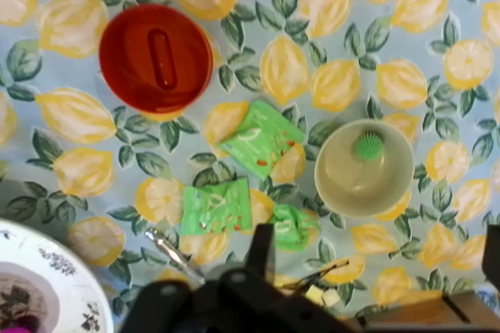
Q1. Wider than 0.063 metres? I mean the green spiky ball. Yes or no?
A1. No.

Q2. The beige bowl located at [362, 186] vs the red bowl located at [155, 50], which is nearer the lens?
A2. That would be the red bowl.

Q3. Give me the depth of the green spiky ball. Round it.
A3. I'd estimate 0.57 metres.

